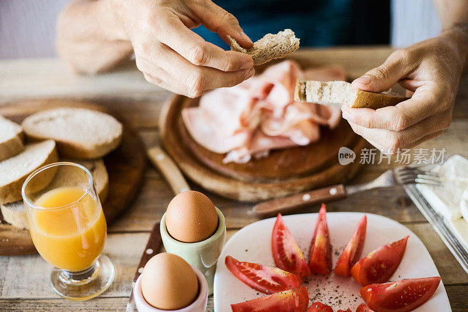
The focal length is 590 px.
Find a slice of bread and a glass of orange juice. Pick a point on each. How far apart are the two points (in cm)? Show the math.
Slice of bread: at (342, 95), depth ≈ 53.4 cm
Glass of orange juice: at (68, 229), depth ≈ 50.5 cm
Difference in the image plane ≈ 26.5 cm
Depth difference = 53.4 - 50.5 = 2.9 cm
Distance = √(difference in the image plane² + depth difference²) = √(26.5² + 2.9²) = 26.7 cm
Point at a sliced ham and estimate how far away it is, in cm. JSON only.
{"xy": [261, 114], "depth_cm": 69.5}
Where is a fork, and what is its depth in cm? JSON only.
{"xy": [347, 190], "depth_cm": 62.5}
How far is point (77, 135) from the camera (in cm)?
63.9
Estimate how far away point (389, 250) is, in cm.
53.2
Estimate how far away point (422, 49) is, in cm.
54.5
